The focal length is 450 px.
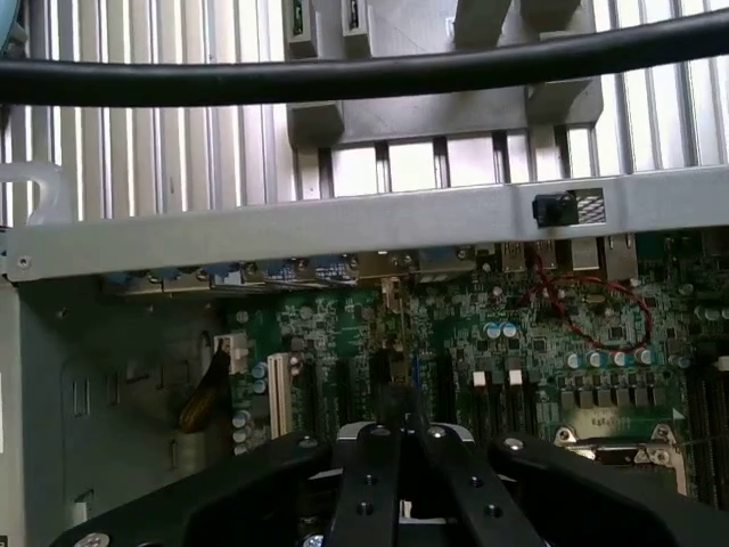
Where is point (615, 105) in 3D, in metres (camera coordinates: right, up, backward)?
(0.167, 0.115, -0.294)

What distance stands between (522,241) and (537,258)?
144mm

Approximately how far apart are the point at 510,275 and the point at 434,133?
0.353ft

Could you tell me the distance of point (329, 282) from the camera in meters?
0.235

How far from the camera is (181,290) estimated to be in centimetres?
17.8

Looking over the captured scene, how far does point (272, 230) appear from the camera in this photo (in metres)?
0.132

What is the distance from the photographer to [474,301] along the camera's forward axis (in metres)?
0.276

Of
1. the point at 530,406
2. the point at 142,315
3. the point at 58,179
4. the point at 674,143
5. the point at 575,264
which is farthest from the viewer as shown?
the point at 674,143

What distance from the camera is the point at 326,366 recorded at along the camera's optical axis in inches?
11.13

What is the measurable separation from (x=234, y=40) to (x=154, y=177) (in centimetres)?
11.3

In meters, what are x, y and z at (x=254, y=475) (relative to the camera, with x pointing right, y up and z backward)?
(-0.023, -0.041, -0.092)

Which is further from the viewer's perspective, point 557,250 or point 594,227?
point 557,250

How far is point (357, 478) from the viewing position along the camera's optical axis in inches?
3.54

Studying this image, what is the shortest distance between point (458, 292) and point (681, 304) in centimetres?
13.1

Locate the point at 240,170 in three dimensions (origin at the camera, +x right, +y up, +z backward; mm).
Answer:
(-86, 76, -312)

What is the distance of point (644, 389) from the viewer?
0.261m

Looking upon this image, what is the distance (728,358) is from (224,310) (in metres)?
0.297

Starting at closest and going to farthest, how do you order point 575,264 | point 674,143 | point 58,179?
point 58,179 → point 575,264 → point 674,143

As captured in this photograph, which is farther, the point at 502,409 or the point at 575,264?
the point at 502,409

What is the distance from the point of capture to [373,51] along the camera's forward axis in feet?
1.000

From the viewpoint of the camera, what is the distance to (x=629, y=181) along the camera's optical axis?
12.5 centimetres

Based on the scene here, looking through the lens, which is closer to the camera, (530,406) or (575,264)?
(575,264)
